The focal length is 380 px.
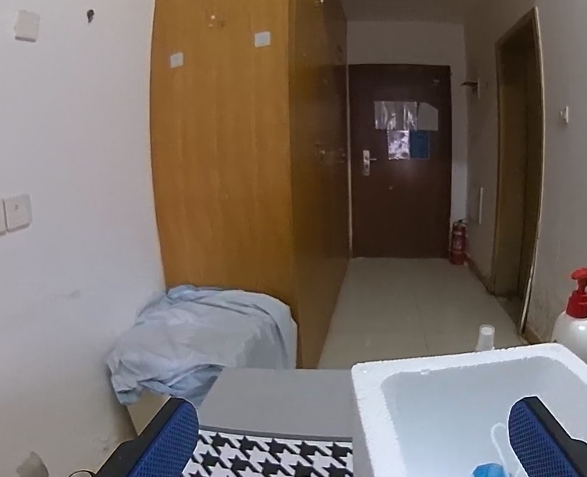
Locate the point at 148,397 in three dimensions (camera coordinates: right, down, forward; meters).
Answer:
(-0.484, 0.485, 1.069)

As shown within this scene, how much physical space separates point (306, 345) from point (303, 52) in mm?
1308

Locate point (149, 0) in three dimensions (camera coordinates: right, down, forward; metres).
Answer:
(-0.648, -1.022, 1.291)

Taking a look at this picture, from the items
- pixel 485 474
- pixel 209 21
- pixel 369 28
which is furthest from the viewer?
pixel 369 28

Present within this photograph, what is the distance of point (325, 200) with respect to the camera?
223.8 cm

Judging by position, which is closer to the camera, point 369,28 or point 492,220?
point 492,220

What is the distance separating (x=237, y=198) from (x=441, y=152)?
9.183 ft

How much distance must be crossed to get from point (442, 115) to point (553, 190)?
2.087 meters

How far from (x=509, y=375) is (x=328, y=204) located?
215.8 centimetres

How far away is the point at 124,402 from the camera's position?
106.5 centimetres

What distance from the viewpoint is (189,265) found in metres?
1.536

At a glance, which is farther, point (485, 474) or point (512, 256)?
point (512, 256)

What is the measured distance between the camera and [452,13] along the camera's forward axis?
2.951m

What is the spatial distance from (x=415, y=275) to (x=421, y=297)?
1.817 feet

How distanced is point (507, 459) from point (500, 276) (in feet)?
8.984

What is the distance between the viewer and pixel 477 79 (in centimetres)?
289.6

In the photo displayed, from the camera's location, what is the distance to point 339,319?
2.464 meters

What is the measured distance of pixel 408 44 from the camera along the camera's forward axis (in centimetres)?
340.2

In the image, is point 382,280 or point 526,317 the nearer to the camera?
point 526,317

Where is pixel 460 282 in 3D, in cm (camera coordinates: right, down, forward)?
(142.5, 35.7, 297.7)

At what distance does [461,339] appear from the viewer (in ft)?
6.619

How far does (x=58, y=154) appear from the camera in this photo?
0.964 metres

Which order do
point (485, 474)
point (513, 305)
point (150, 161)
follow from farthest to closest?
point (513, 305) → point (150, 161) → point (485, 474)
